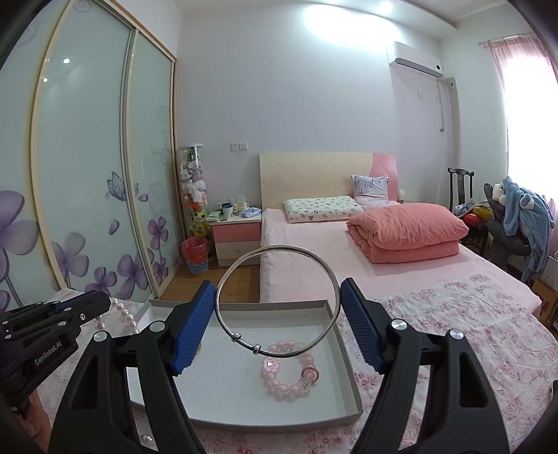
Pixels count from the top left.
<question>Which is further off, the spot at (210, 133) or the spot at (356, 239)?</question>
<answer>The spot at (210, 133)</answer>
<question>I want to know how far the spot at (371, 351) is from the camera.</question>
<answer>~0.07 m</answer>
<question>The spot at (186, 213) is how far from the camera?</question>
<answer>~2.09 m</answer>
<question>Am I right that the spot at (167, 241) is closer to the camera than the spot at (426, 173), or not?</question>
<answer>Yes</answer>
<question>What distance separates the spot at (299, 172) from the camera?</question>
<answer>~2.06 m</answer>
